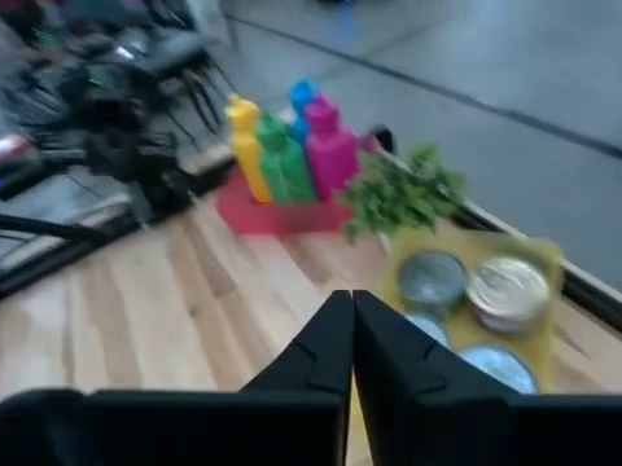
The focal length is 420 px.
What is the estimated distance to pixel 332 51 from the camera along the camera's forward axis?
388.1cm

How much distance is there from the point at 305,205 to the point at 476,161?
1.783 meters

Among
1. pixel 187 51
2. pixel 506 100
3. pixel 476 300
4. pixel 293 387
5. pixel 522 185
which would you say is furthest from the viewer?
pixel 506 100

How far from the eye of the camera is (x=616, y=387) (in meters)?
0.402

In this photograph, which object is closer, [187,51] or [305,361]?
[305,361]

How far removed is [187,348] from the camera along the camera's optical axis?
578 millimetres

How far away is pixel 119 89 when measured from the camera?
0.620m

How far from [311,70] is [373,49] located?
573mm

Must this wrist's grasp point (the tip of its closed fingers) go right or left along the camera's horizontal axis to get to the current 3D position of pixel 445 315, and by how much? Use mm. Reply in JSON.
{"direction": "right", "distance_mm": 150}

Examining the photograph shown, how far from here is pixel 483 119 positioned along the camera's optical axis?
96.11 inches

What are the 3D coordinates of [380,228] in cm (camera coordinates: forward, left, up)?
(51.5, -8.5, 0.5)

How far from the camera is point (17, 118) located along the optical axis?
1.344 m

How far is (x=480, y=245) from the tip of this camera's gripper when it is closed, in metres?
0.450

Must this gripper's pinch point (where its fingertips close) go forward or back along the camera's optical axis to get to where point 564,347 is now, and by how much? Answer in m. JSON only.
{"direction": "forward", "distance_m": 0.335}

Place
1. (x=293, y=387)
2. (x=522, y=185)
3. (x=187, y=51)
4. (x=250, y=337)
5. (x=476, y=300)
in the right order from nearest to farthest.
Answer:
(x=293, y=387)
(x=476, y=300)
(x=250, y=337)
(x=187, y=51)
(x=522, y=185)

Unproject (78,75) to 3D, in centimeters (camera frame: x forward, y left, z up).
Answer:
(62.9, 35.0, 23.7)

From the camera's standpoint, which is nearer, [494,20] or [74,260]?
[74,260]

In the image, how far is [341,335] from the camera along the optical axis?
0.253 feet

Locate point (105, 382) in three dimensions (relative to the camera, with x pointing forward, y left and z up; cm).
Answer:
(57.0, 28.1, -20.5)

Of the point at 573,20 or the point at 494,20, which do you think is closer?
the point at 573,20

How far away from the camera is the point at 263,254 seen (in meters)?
0.688

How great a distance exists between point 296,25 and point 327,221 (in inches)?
185.60

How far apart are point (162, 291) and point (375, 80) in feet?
9.584

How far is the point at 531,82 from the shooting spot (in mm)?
2617

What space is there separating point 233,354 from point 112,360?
0.190 metres

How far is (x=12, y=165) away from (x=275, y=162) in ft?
2.789

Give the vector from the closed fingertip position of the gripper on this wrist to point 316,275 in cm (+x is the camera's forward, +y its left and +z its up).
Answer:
(51.3, 0.2, -4.3)
